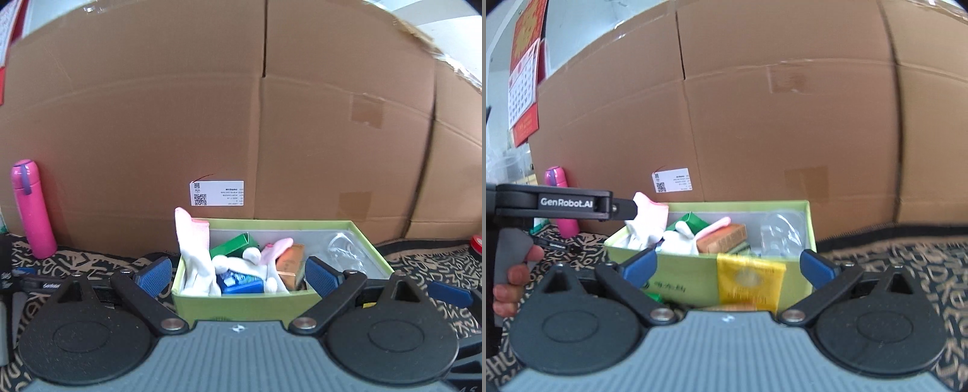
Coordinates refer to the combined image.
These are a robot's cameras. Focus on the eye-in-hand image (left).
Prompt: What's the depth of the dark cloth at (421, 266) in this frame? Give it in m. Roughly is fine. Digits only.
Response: 0.35

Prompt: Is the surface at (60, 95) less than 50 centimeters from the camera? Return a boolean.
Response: True

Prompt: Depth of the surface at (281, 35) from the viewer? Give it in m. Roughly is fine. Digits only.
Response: 0.24

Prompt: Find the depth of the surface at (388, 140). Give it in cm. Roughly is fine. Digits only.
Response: 30

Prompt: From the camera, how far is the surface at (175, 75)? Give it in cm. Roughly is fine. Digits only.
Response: 26

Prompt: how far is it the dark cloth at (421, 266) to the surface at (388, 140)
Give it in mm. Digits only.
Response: 287

